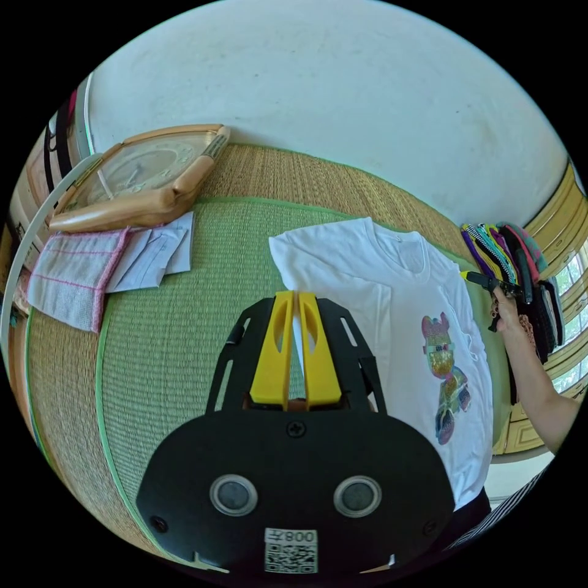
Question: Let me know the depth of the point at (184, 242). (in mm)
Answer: 186 mm

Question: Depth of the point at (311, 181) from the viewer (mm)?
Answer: 323 mm

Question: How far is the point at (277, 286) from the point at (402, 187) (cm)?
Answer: 63.7 cm

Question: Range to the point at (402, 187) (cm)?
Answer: 48.6 cm

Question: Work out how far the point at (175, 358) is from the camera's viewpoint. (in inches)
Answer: 5.6 in

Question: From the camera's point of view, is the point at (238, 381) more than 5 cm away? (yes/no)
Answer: yes

